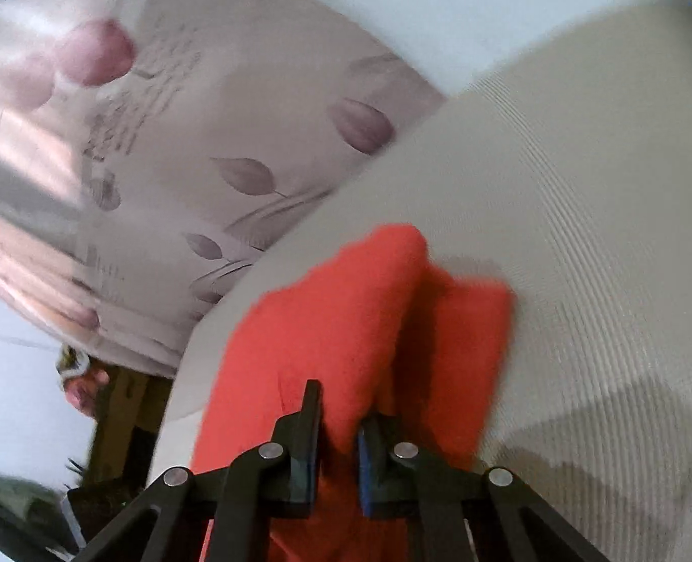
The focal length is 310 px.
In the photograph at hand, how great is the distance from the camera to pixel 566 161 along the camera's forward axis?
0.445ft

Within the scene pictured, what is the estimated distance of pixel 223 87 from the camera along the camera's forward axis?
278 mm

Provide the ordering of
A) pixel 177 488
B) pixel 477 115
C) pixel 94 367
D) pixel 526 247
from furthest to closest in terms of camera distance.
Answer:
pixel 94 367 → pixel 477 115 → pixel 526 247 → pixel 177 488

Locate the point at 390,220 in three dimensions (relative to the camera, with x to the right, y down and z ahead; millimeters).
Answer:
(37, -50, 254)

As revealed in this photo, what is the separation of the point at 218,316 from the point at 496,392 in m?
0.585

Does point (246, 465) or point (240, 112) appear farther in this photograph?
point (240, 112)

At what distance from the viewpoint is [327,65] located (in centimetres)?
26.5

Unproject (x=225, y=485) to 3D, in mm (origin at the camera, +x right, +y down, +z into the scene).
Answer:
(-28, 48, 58)

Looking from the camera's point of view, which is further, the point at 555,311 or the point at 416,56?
the point at 416,56

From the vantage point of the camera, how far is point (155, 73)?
0.249 metres

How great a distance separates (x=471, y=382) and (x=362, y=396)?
0.048 meters

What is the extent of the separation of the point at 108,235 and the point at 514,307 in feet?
2.212

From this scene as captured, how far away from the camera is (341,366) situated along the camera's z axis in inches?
4.07

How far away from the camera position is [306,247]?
37.4 centimetres

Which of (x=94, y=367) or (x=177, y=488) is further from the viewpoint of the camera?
(x=94, y=367)

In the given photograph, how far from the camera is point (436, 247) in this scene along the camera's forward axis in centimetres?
19.4

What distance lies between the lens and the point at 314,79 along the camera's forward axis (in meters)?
0.279

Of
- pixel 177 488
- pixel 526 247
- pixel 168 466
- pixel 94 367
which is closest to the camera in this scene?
pixel 177 488

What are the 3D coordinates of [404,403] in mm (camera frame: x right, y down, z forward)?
(25, 51, 122)

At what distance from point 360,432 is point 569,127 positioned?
0.671ft

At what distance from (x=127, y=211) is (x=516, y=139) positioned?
0.587 meters

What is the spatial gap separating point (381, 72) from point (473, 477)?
13.21 inches

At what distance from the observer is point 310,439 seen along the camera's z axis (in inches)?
3.15
